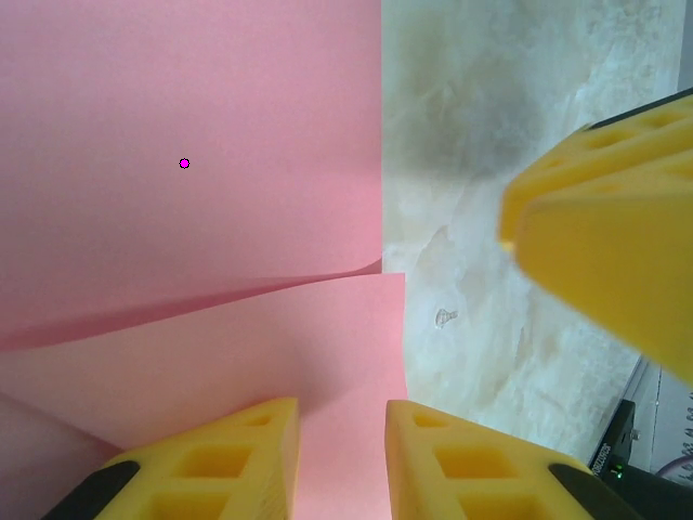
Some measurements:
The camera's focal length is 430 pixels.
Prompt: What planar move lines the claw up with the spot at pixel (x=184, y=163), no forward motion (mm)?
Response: Left: 28 mm / up: 55 mm.

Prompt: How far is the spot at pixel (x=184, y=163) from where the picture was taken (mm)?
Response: 74 mm.

